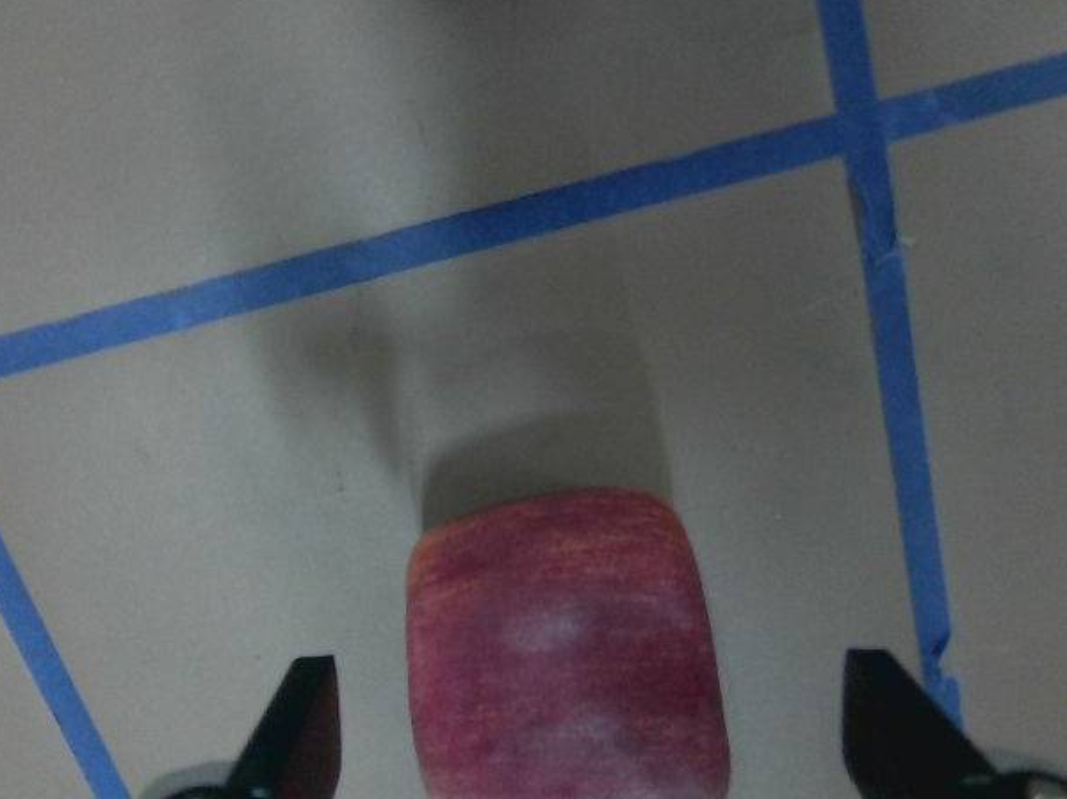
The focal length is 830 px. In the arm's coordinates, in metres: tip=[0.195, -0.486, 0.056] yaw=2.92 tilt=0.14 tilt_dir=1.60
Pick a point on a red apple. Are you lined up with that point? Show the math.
Red apple: at (562, 648)
Where the gripper would land: (575, 617)
Offset right in the picture ~ -0.003 m
Offset up in the picture ~ -0.007 m
Picture right, in the arm's axes = (cos(yaw), sin(yaw)) = (cos(2.92), sin(2.92)) = (-0.976, 0.220)
Picture up, in the arm's axes = (-sin(yaw), cos(yaw)) = (-0.220, -0.976)
Move = offset right * picture right + offset up * picture up = -0.003 * (-0.976, 0.220) + (-0.007) * (-0.220, -0.976) = (0.004, 0.006) m
Target = tip + move = (0.195, -0.486) + (0.004, 0.006) = (0.199, -0.480) m
Length of the move = sqrt(0.004**2 + 0.006**2) = 0.007 m
Lined up (within 0.02 m)? 0.007 < 0.02, so yes
